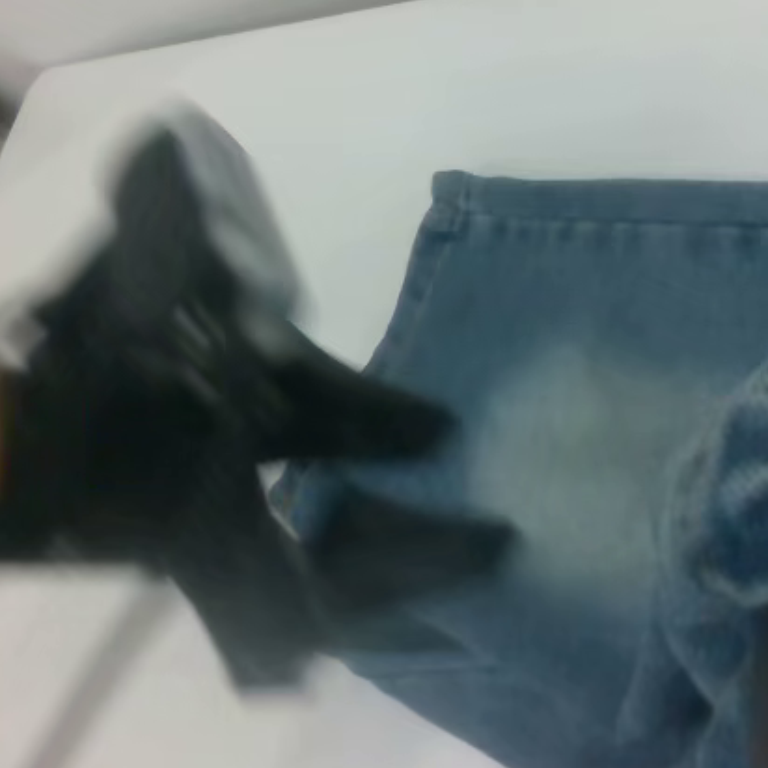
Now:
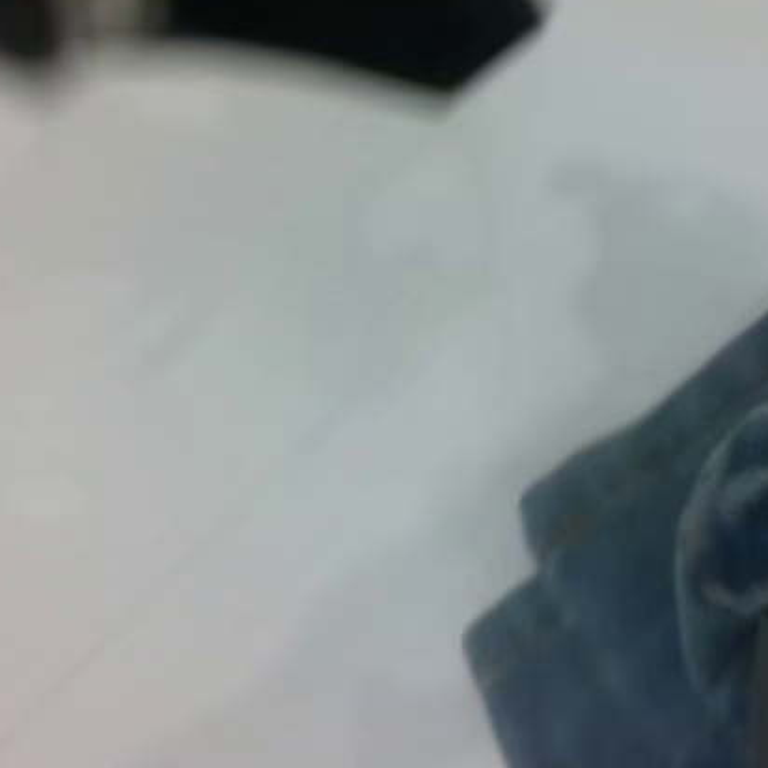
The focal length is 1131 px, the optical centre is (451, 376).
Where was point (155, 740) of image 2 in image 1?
[194, 762]
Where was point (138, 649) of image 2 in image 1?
[176, 713]
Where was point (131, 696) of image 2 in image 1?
[177, 742]
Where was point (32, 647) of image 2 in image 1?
[119, 737]
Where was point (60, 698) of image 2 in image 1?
[140, 760]
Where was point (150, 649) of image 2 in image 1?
[182, 711]
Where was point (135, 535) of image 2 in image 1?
[162, 647]
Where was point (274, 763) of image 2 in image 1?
[257, 747]
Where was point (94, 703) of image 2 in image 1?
[158, 755]
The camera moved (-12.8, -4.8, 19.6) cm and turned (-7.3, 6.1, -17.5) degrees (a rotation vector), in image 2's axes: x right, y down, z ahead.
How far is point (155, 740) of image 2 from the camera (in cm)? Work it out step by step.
Match in image 1: (194, 762)
Lens distortion: small
Without the rotation = (194, 762) rotated by (7.3, -6.1, 17.5) degrees = (-9, 507)
Parallax in y = 507 - 740 = -233 px
Pixels from centre = 507 - 376 = 131 px
Depth = (focal length * move down - pixels from centre * move ahead) / parallax = (1131 * (-4.8) - 131 * 19.6) / (-233) = (-5428.8 - 2567.6) / (-233) = -7996.4 / (-233) = 34.3 cm
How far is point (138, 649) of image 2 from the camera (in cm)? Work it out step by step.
Match in image 1: (176, 713)
Lens distortion: small
Without the rotation = (176, 713) rotated by (7.3, -6.1, 17.5) degrees = (-14, 456)
Parallax in y = 456 - 649 = -193 px
Pixels from centre = 456 - 376 = 80 px
Depth = (focal length * move down - pixels from centre * move ahead) / parallax = (1131 * (-4.8) - 80 * 19.6) / (-193) = (-5428.8 - 1568) / (-193) = -6996.8 / (-193) = 36.3 cm
